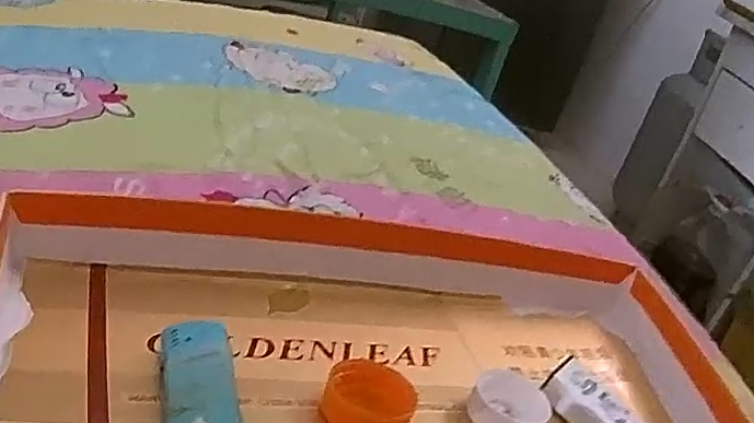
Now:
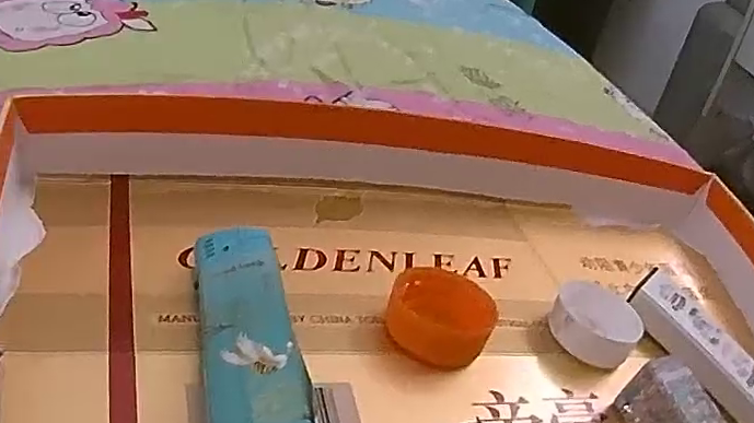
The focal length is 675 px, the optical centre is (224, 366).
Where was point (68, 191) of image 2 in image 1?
[52, 276]
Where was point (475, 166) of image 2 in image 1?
[412, 263]
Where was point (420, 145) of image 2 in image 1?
[363, 245]
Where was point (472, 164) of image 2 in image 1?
[409, 261]
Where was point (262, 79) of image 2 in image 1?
[227, 171]
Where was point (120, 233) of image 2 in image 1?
[98, 319]
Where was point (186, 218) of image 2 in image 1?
[155, 306]
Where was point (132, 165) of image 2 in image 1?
[110, 256]
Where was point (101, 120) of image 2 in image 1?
[84, 216]
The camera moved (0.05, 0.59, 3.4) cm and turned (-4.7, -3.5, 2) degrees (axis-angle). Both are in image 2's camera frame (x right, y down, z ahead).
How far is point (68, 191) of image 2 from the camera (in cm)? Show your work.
In image 1: (52, 276)
Lens distortion: too large to triangulate
Estimated depth ≈ 21.4 cm
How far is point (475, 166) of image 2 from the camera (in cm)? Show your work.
In image 1: (412, 263)
Lens distortion: too large to triangulate
Estimated depth ≈ 23.4 cm
